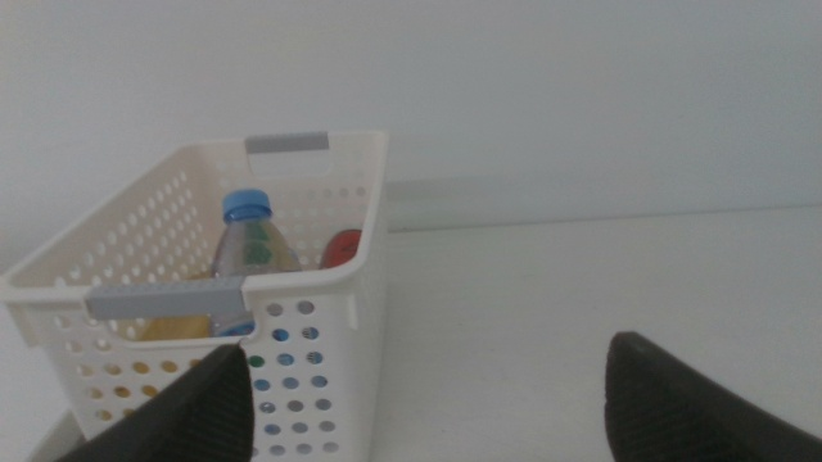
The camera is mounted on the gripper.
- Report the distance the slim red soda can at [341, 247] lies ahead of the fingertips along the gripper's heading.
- 34.3 centimetres
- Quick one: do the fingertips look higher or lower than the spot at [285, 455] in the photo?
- higher
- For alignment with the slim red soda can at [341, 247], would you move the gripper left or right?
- left
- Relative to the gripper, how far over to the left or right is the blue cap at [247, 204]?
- 11.6 centimetres left
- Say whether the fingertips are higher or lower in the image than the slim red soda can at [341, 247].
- lower
